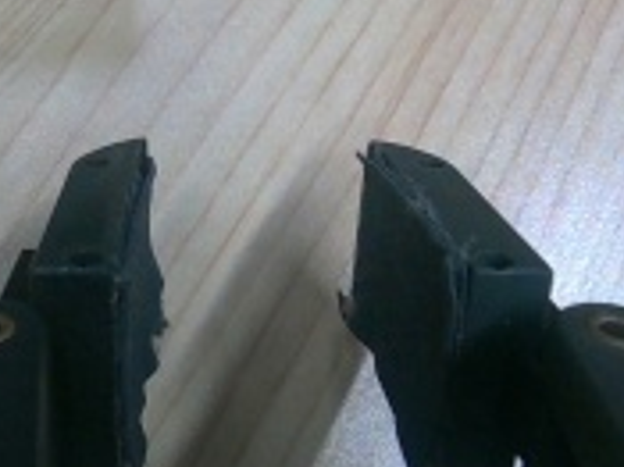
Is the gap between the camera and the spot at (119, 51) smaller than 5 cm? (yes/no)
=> No.
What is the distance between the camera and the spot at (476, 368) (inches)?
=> Approximately 2.6 in.
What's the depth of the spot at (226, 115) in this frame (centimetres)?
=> Close to 12.1 cm.
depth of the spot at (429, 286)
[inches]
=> The spot at (429, 286) sits about 2.7 in away.
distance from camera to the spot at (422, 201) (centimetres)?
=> I'd say 7.6 cm.
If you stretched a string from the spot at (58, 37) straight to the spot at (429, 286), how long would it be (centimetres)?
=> Roughly 8.0 cm.
